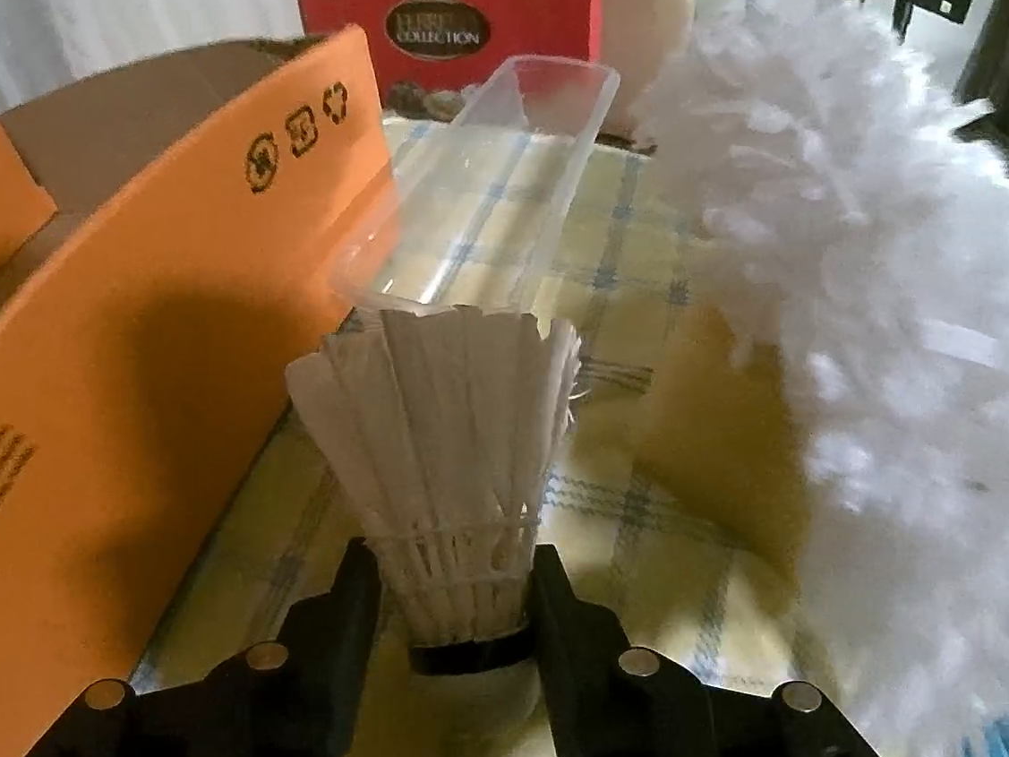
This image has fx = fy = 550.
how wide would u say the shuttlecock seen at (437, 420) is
It's about 1.7 in across.
